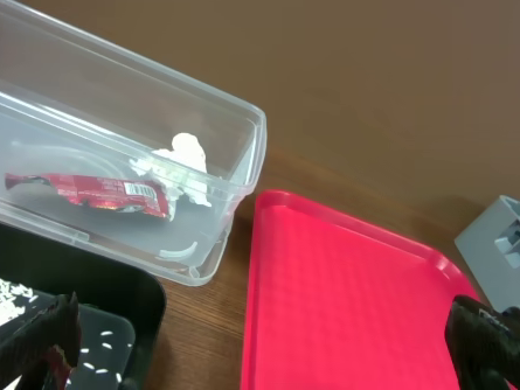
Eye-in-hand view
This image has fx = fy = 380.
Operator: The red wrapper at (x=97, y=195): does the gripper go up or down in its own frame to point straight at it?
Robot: Move down.
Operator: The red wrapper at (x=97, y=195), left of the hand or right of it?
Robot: I'm going with left.
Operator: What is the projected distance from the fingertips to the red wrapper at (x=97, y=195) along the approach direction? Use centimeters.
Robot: 20.6 cm along the approach axis.
